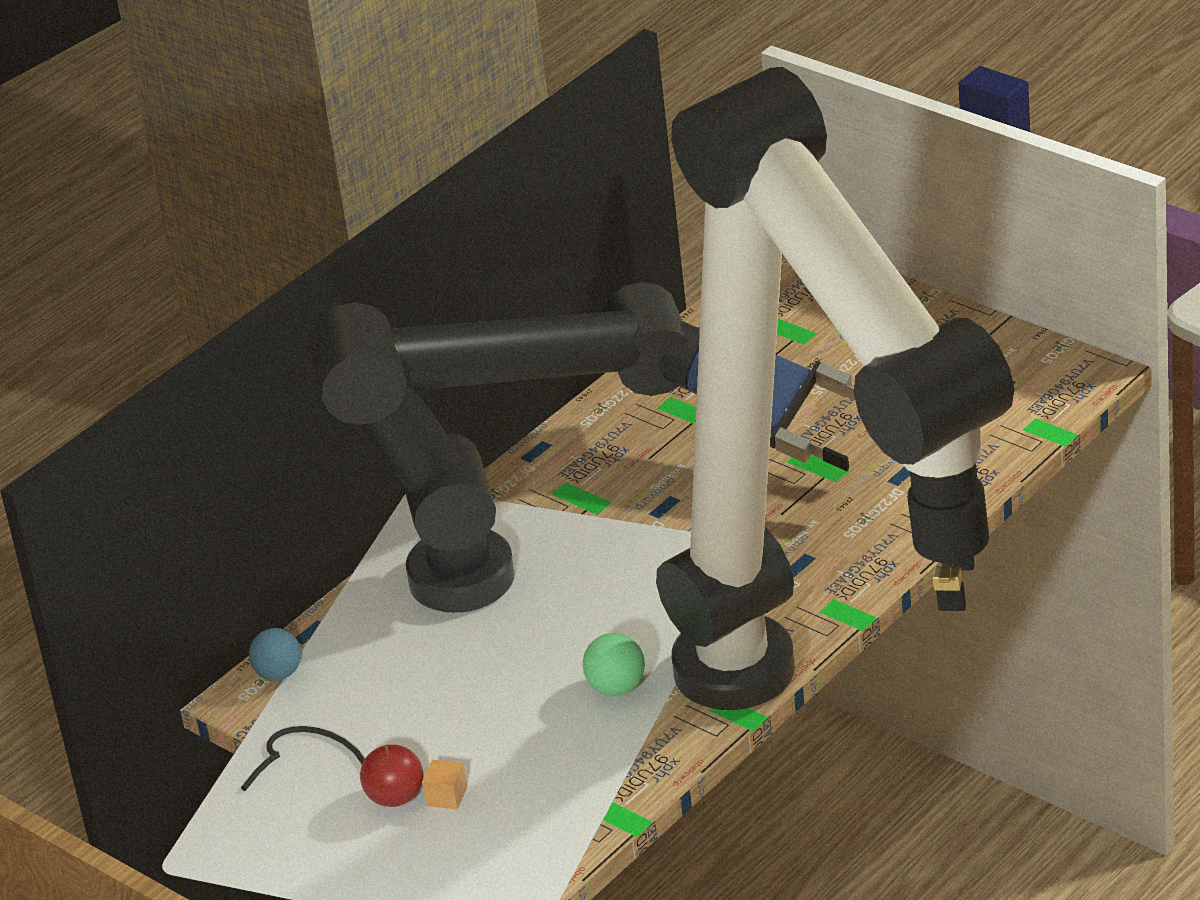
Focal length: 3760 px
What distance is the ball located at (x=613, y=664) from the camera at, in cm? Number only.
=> 397
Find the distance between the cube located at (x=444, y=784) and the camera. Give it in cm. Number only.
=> 388
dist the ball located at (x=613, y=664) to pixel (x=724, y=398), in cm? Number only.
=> 40
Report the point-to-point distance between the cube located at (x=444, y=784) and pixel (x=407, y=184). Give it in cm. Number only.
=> 174
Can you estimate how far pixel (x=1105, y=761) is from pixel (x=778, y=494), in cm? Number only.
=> 80
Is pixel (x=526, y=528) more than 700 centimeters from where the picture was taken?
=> no
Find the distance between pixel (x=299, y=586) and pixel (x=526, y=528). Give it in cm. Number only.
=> 36
